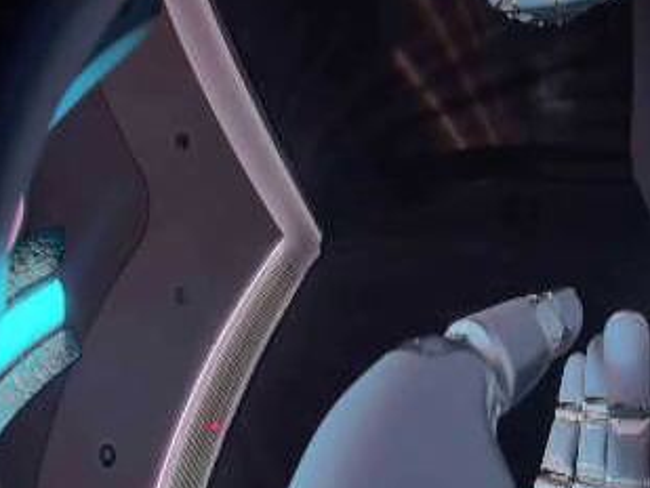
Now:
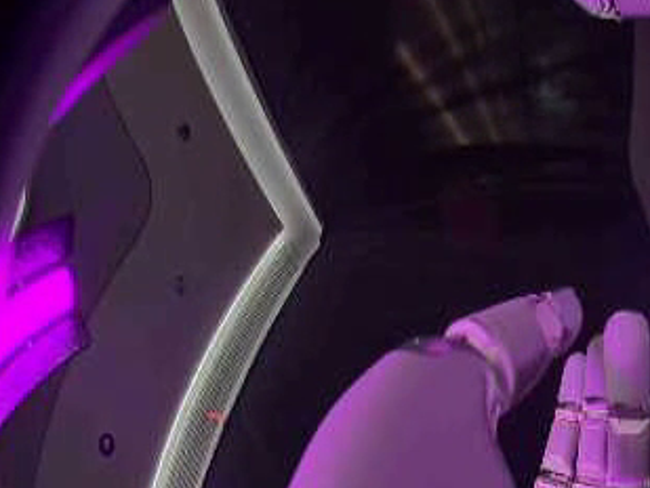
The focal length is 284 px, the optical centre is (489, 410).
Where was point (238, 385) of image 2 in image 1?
[239, 395]
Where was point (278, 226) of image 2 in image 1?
[278, 235]
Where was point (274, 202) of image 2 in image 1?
[274, 212]
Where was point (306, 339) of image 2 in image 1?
[306, 348]
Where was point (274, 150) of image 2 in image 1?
[273, 159]
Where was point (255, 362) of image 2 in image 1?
[256, 372]
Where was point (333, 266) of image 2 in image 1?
[333, 273]
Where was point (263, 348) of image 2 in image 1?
[264, 357]
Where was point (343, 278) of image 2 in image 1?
[343, 286]
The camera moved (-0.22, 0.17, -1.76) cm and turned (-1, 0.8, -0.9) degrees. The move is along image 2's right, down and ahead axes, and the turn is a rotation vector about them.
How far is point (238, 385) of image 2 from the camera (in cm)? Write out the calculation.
In image 1: (239, 395)
Lens distortion: too large to triangulate
Depth ≈ 98.7 cm
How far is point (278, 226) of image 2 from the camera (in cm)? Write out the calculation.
In image 1: (278, 235)
Lens distortion: too large to triangulate
Depth ≈ 110.3 cm
